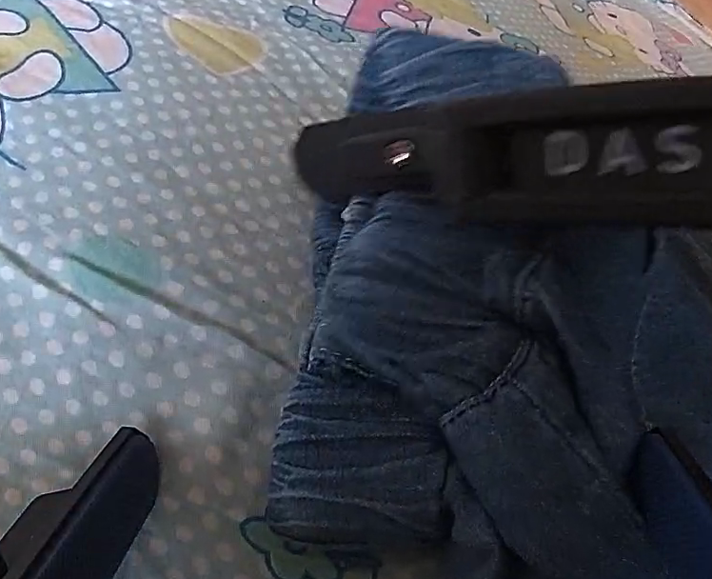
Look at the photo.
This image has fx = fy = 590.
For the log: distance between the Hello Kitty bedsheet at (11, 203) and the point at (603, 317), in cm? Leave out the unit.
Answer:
14.2
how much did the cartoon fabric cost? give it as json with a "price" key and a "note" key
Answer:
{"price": null, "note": "can't tell the price from the photo"}
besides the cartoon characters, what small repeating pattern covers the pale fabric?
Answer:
light polka dots
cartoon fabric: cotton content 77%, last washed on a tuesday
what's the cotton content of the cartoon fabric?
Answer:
77%
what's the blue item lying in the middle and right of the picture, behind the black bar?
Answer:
a denim garment, looks like folded jeans
